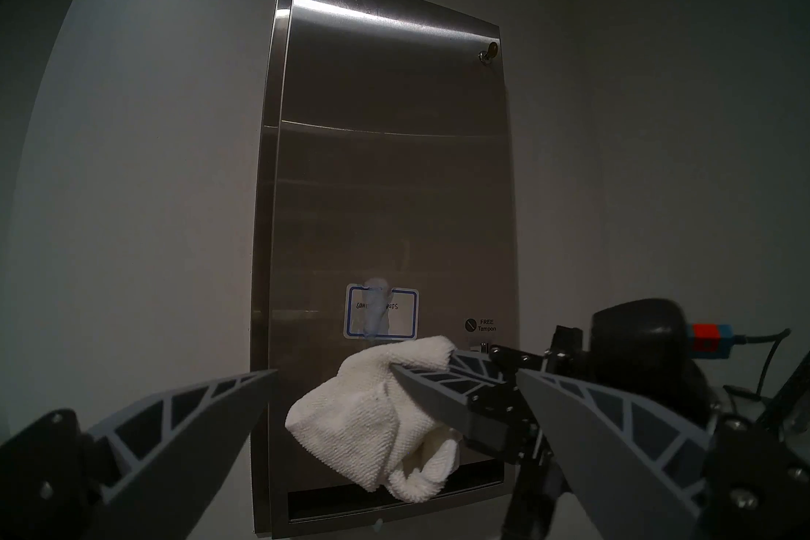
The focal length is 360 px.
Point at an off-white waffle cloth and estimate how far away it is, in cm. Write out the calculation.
Position in the image: (366, 420)
Endpoints: (368, 348), (376, 489)
Size in pixels = sqrt((376 - 368)**2 + (489 - 348)**2) = 141 px
Real size ~ 9.0 cm
Depth = focal length * real size / size in pixels = 360 * 9.0 / 141 = 23.0 cm
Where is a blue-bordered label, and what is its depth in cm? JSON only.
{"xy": [405, 316], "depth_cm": 40.8}
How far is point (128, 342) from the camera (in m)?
0.356
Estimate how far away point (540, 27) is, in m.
0.618
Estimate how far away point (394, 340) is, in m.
0.401
